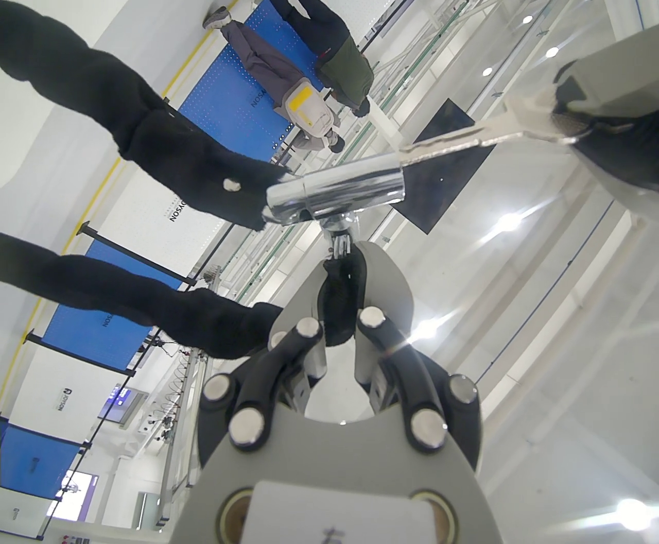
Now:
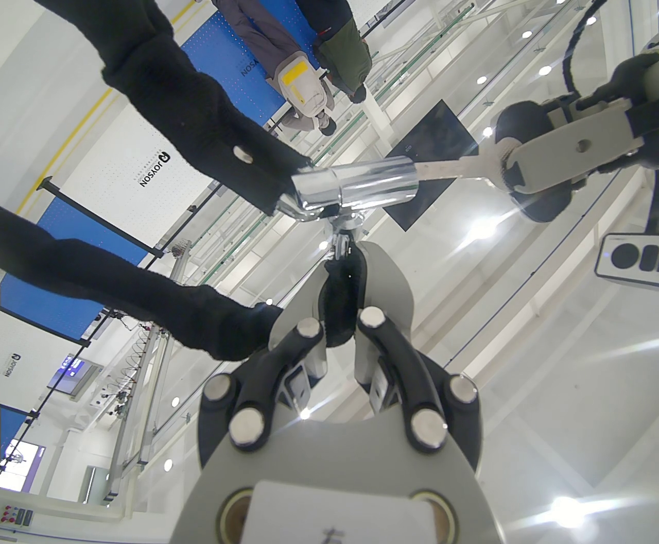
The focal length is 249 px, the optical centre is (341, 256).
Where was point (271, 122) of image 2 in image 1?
[284, 146]
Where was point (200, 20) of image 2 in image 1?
[209, 60]
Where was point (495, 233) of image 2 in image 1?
[523, 224]
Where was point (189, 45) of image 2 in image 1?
[201, 87]
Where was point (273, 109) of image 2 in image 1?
[284, 134]
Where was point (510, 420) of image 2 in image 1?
[564, 422]
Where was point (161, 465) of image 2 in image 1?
hidden
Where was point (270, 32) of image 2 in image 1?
[273, 63]
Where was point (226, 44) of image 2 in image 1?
[234, 80]
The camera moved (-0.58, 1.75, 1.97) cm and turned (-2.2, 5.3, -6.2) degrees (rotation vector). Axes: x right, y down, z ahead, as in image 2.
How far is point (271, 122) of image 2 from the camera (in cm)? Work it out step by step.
Same point in image 1: (284, 146)
Lens distortion: small
With the camera's turn undone = (284, 146) rotated by (2.2, -5.3, 6.2) degrees = (271, 124)
Parallax in y = 124 - 122 = 2 px, too small to triangulate
Depth ≈ 252.5 cm
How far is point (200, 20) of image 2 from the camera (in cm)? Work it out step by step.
Same point in image 1: (209, 60)
Lens distortion: too large to triangulate
Depth ≈ 202.2 cm
